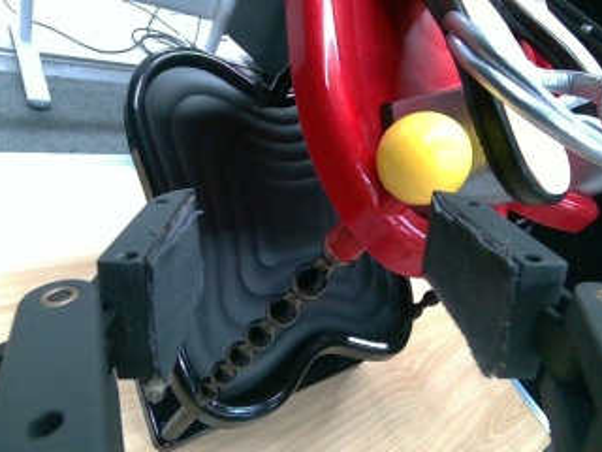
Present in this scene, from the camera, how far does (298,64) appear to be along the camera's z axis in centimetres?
15.7

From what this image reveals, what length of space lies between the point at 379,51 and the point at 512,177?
0.281 feet

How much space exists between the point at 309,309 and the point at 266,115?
0.615 feet

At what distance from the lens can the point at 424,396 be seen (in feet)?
1.746

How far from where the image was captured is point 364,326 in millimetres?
406

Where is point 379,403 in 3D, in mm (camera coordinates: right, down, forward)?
(93, 212, 489)

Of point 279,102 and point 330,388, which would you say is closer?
point 279,102

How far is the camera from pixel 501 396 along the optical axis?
0.608m

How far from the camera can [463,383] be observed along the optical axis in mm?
584

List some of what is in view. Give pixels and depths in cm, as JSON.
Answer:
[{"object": "yellow ball", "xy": [424, 155], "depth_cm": 13.3}]

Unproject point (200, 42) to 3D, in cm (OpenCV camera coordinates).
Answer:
(-53.2, -96.6, 212.7)

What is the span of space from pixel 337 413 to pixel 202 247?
258 millimetres

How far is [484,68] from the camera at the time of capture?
0.124 m

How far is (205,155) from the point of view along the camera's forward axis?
336 millimetres

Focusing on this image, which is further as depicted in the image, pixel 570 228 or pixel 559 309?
pixel 570 228

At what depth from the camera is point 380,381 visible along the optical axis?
51.3 centimetres

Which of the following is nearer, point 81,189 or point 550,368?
point 550,368

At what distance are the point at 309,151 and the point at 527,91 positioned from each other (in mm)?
73
